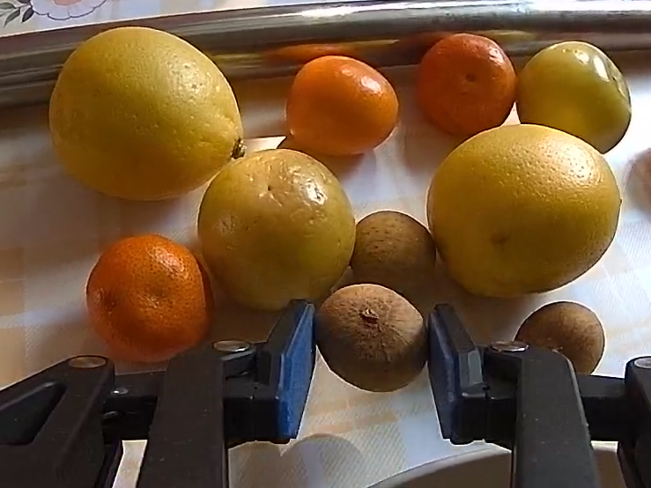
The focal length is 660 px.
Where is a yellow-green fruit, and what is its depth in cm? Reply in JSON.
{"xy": [523, 203], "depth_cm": 18.2}
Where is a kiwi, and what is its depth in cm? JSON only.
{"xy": [372, 337], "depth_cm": 14.1}
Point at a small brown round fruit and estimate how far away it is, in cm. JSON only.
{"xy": [391, 255], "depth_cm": 19.5}
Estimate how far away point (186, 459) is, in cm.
7.0
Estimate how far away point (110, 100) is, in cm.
18.1
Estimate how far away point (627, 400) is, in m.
0.091
